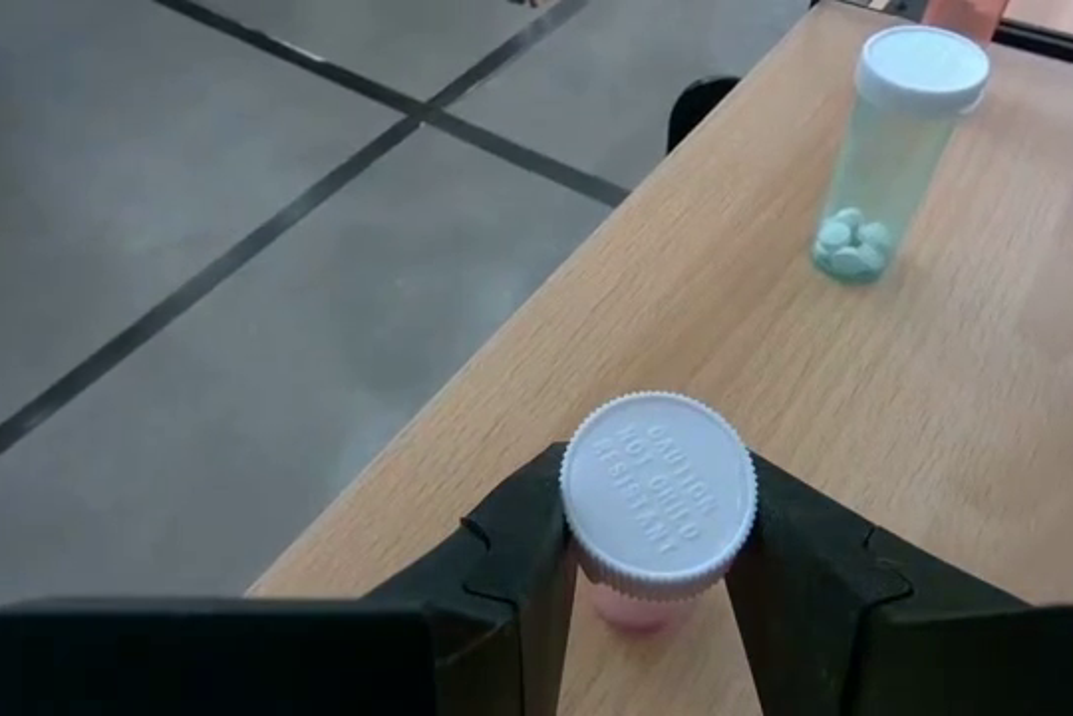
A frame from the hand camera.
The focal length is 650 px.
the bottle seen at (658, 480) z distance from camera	9 centimetres
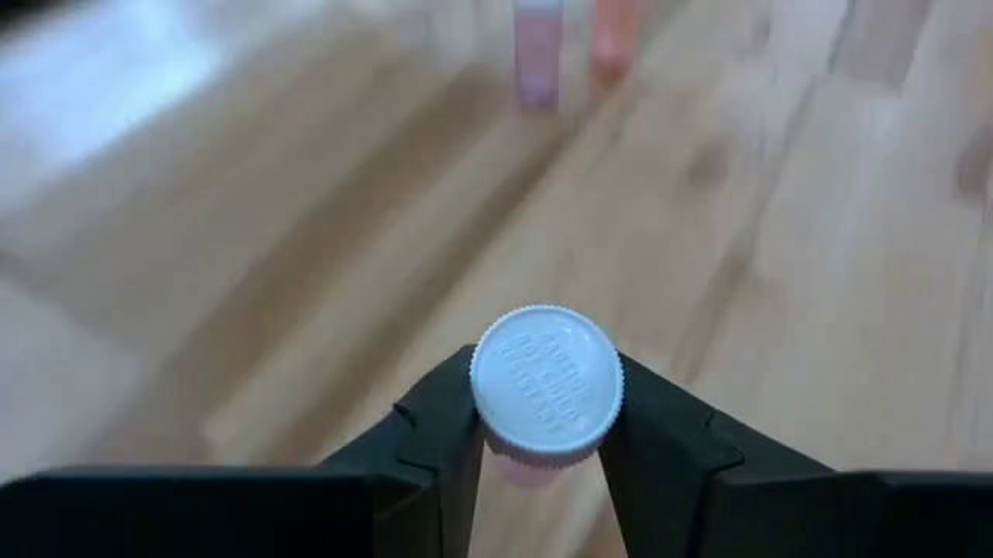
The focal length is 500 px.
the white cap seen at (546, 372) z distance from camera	8 centimetres
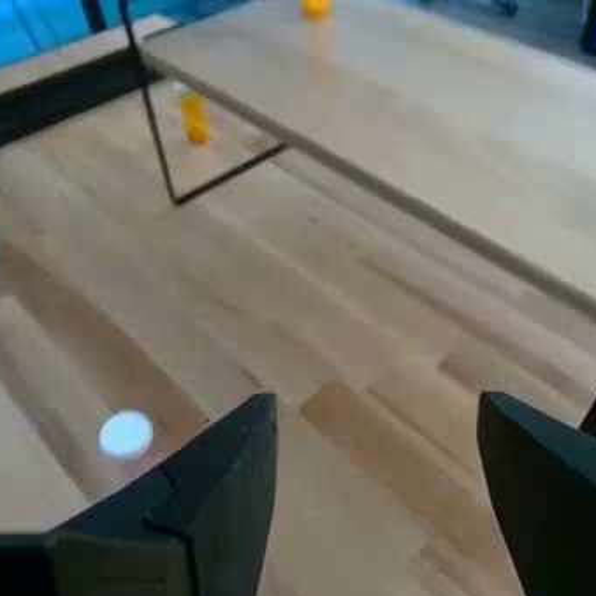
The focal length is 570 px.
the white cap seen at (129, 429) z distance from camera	30 centimetres
